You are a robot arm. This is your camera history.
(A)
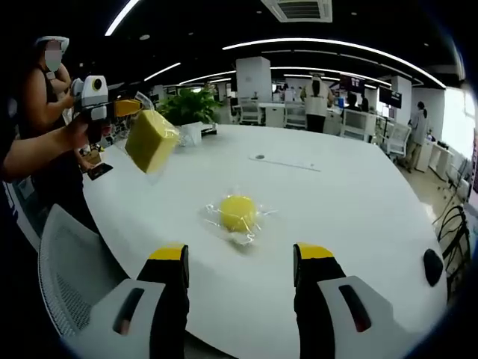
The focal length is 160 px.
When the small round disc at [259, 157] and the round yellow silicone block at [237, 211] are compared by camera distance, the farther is the small round disc.
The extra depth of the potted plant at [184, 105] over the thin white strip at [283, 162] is 13.4cm.
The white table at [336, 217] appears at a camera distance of 31.4cm.
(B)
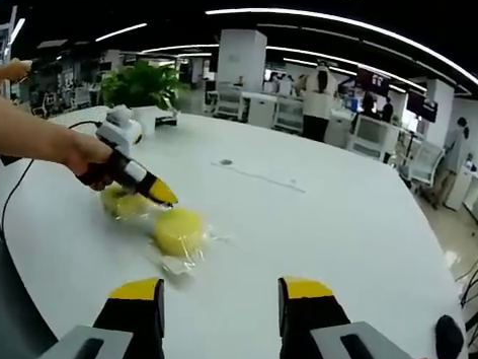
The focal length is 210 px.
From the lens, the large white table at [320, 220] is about 43.3cm away.
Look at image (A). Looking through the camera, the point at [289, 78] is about 519.4cm away.
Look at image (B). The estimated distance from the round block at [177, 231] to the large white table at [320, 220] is 29.8cm.
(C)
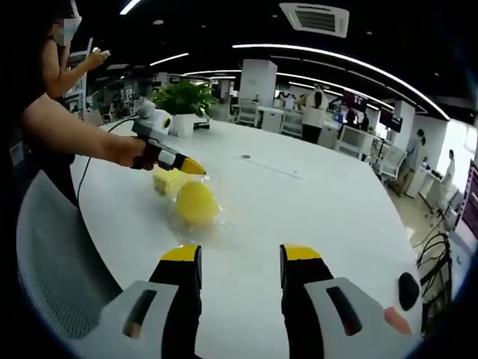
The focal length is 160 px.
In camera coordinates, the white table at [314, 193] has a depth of 45.4cm.
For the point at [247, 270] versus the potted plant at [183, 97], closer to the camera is the point at [247, 270].
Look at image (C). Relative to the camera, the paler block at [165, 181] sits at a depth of 36.6cm.
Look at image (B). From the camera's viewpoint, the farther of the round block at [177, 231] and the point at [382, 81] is the point at [382, 81].
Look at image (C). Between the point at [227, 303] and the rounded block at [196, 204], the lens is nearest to the point at [227, 303].
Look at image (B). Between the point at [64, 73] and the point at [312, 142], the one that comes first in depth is the point at [312, 142].
